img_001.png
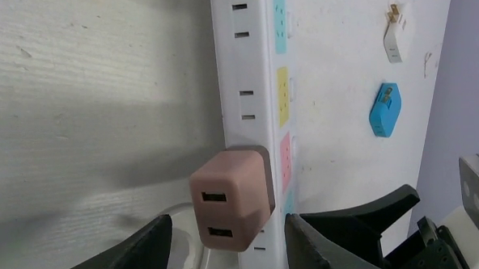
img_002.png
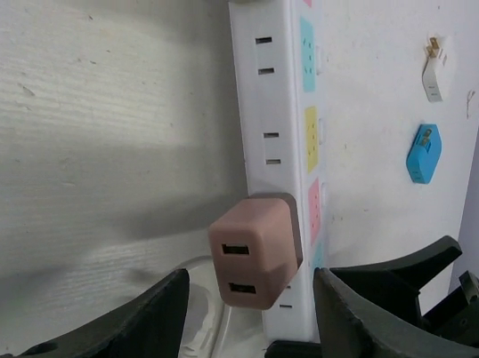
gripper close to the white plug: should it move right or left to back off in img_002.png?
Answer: left
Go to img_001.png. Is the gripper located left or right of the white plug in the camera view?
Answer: left
